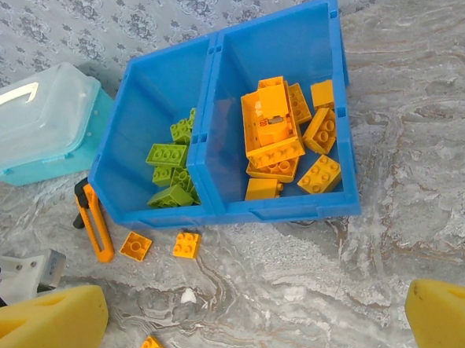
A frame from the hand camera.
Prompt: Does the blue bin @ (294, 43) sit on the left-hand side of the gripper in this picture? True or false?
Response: false

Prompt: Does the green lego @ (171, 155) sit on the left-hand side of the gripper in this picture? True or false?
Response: true

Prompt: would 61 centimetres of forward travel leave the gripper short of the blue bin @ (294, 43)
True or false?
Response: false

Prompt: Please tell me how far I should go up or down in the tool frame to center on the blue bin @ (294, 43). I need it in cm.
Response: up: 6.4 centimetres

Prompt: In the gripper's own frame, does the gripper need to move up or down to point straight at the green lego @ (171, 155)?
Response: down

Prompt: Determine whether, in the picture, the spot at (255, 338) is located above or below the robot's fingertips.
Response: below

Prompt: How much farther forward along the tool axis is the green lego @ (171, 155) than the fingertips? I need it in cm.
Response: around 34.2 centimetres

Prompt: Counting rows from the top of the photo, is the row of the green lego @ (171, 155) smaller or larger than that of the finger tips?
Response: smaller

